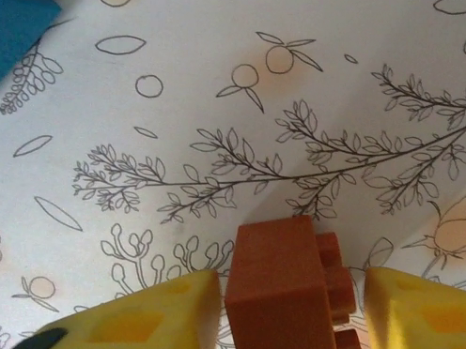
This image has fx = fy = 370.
If I tell the robot to shift its gripper leftward in the camera frame, will that help it reach the blue brick at [19, 10]?
A) yes
B) no
=> A) yes
If the aim is to nudge the blue brick at [19, 10] so it ends up nearer the orange-brown brick at [288, 293], should the gripper contact the blue brick at [19, 10] on its left or right side from the camera's perspective?
A) right
B) left
=> B) left
